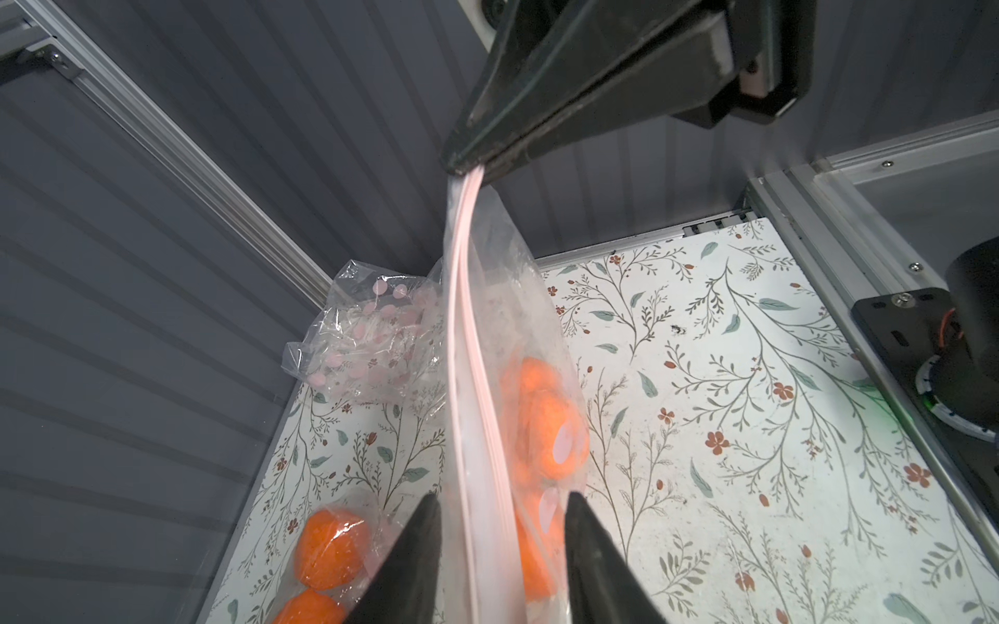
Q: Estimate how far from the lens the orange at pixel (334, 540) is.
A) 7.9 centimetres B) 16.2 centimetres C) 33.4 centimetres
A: C
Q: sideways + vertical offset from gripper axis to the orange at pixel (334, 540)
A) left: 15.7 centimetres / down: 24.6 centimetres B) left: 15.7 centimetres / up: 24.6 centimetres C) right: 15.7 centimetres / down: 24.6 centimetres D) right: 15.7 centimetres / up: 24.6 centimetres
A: A
